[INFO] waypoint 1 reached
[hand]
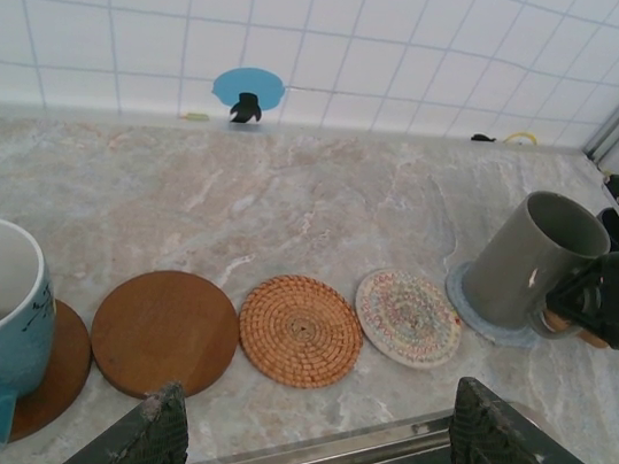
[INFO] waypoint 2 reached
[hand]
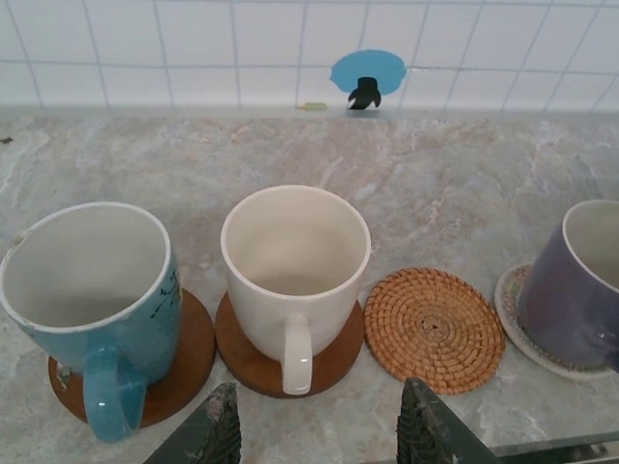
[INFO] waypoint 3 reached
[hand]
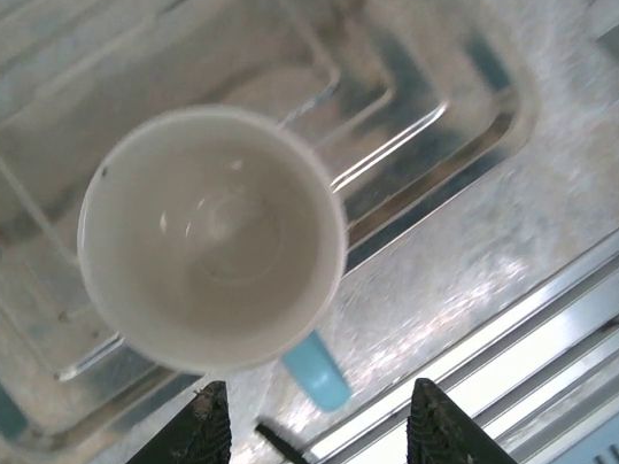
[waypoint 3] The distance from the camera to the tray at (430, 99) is 10.0 inches.
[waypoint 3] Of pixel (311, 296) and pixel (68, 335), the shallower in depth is pixel (311, 296).
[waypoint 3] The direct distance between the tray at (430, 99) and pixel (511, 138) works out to 2.0 inches.
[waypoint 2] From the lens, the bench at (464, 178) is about 18.4 inches away.
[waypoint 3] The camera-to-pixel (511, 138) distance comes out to 10.1 inches.
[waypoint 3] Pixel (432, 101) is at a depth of 10.0 inches.
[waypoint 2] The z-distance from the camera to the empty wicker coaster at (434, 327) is 13.4 inches.
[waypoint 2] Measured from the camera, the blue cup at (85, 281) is 10.7 inches away.
